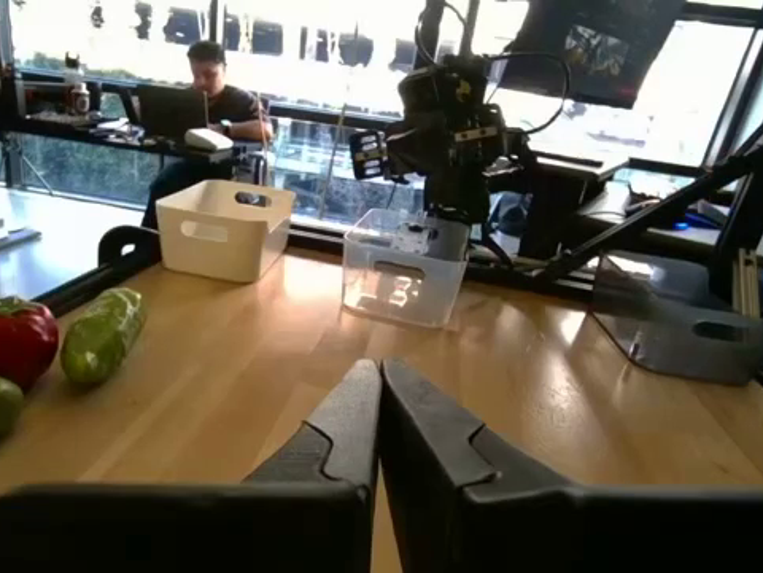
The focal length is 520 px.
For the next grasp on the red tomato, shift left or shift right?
Left

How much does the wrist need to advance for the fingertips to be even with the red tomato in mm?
224 millimeters

